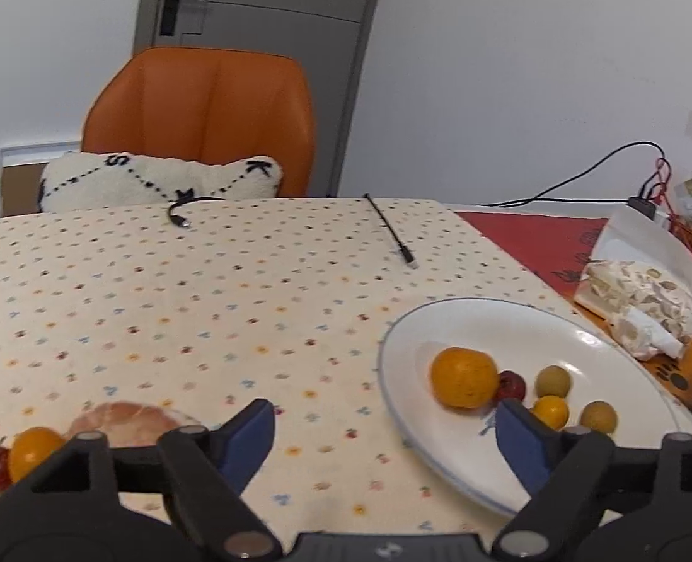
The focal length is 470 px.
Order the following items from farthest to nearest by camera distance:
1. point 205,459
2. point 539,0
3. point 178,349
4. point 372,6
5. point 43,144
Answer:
point 372,6 → point 43,144 → point 539,0 → point 178,349 → point 205,459

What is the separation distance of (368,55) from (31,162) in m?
1.319

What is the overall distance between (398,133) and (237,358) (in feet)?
4.626

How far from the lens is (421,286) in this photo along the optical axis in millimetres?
435

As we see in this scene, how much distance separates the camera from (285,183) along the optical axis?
0.859 m

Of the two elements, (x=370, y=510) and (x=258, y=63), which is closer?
(x=370, y=510)

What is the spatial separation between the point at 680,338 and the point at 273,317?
1.271 feet

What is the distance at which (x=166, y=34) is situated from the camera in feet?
4.513

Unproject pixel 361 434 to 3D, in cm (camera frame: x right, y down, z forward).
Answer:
(0.8, 8.9, 26.3)

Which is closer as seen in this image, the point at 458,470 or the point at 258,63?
the point at 458,470

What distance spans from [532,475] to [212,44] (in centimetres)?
171.0

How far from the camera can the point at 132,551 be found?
0.054 metres

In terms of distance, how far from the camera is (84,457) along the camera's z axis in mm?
87

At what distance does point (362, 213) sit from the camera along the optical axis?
0.573 metres

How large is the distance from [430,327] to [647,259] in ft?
0.906

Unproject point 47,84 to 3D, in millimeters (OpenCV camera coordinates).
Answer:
(-1040, -676, 1268)

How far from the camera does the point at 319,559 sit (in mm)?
54

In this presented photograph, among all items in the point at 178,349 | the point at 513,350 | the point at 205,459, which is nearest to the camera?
the point at 205,459

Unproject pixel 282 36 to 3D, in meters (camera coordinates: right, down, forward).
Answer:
(-0.250, -0.905, 1.562)

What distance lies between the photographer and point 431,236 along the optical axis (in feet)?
1.806

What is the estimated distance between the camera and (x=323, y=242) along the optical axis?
48.5 cm

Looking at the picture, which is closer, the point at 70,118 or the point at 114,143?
the point at 114,143

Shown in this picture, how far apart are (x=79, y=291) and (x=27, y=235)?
0.138 metres
